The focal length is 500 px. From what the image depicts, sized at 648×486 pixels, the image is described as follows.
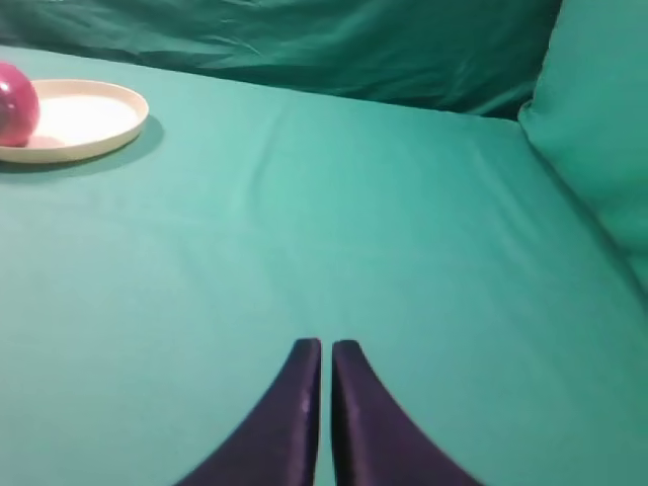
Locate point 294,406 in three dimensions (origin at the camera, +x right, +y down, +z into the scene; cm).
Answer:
(-0.5, 2.9, 8.7)

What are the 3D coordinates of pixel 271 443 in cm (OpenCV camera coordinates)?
(-0.8, 3.1, 7.6)

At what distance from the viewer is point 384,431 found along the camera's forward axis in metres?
0.080

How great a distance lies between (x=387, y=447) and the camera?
7.5 cm

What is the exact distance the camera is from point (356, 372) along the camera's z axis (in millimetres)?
100

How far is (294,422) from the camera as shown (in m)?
0.082

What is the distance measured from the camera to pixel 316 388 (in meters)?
0.098

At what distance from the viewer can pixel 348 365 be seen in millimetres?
103

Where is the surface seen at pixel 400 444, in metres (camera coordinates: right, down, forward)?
(0.012, 0.031, 0.076)

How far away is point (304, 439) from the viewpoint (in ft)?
0.257

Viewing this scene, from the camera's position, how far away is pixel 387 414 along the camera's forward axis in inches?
3.34

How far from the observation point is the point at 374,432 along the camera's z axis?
79 millimetres
